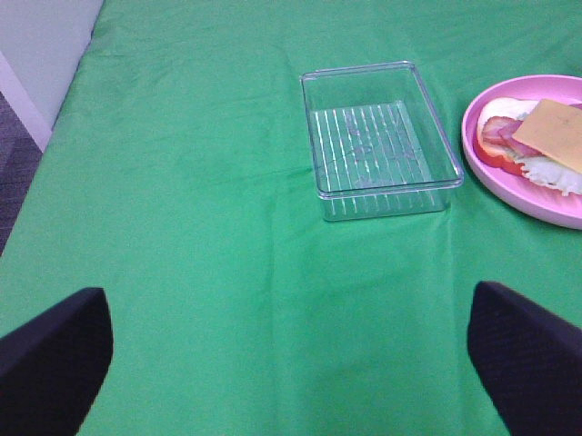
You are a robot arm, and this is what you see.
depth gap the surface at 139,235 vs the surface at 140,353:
8 cm
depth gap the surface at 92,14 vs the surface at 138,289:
29 cm
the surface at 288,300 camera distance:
39 cm
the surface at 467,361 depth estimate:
35 cm
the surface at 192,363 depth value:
36 cm
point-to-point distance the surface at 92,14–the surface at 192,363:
58 cm
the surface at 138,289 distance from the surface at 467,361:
28 cm
